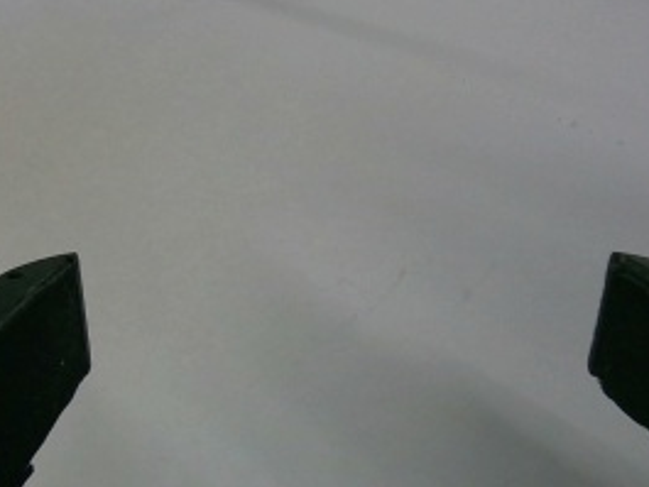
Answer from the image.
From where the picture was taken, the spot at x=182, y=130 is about 8.0 inches away.
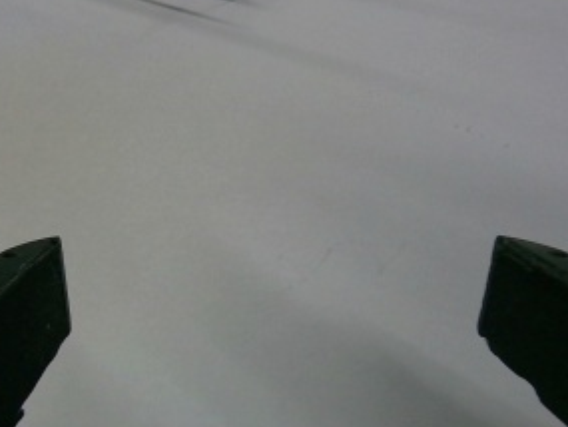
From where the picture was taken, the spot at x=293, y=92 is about 8.3 inches away.
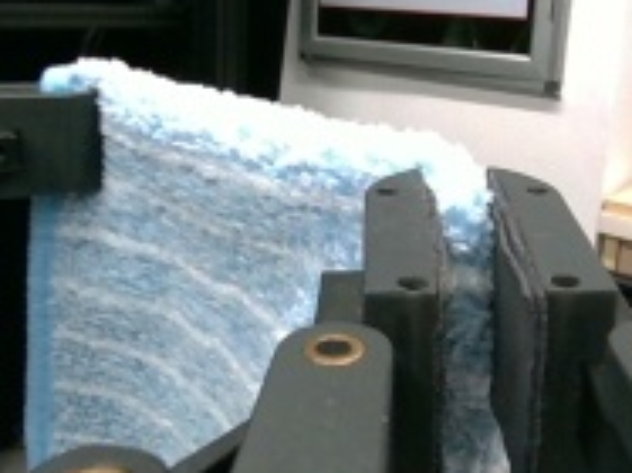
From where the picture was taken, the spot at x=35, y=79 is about 52.7 inches away.
